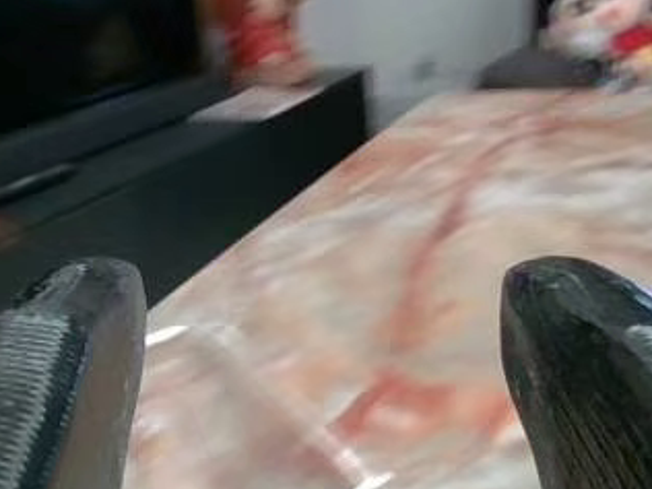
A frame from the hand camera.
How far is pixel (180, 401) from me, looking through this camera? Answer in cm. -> 40.2 centimeters
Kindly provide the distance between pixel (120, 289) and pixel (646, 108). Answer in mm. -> 921 millimeters
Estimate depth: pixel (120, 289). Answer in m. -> 0.084 meters
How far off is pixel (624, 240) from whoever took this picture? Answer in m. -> 0.555 meters
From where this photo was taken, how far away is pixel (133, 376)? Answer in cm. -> 9.2 centimeters
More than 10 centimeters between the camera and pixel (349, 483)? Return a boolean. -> True
